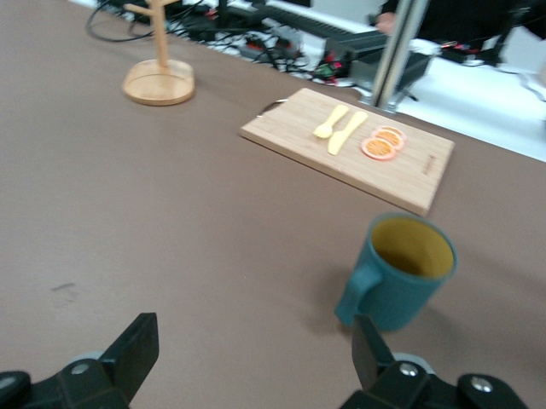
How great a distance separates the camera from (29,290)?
33.0 cm

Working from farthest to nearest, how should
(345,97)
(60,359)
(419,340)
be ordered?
(345,97), (419,340), (60,359)

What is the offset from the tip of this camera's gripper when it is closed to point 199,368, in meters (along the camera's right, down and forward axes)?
(-0.058, 0.082, 0.131)

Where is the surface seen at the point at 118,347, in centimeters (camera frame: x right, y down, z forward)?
(-5.8, 5.1, 12.1)

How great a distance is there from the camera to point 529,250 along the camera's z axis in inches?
17.91

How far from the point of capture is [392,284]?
286mm

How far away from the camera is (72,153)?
1.634ft

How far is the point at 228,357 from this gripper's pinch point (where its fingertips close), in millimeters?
163

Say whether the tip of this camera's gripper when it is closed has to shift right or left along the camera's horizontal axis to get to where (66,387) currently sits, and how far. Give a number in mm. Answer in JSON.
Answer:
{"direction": "left", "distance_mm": 53}

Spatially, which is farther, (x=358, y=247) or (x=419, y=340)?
(x=358, y=247)

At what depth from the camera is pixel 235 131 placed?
597 millimetres

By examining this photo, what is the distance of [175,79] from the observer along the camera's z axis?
70.8cm

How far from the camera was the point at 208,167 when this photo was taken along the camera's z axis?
512mm

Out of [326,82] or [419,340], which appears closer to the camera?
[419,340]

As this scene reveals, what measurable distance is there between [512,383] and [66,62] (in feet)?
3.118

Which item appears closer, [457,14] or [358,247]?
[358,247]

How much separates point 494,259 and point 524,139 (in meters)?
0.443

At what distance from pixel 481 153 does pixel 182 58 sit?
71.6cm

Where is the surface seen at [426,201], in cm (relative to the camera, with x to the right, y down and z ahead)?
(22.2, -1.0, 48.6)

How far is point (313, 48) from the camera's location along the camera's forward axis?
100.5cm

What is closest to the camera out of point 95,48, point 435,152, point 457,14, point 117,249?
point 117,249

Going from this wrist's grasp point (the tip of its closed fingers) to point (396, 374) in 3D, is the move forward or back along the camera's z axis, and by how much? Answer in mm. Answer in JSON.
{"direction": "back", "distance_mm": 61}

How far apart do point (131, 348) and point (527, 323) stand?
0.423 meters

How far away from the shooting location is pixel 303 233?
0.432 m

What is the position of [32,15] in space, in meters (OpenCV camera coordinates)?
(-0.688, -0.546, 0.932)

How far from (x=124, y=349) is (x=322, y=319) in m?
0.255

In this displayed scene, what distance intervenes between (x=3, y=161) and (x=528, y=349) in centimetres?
69.9
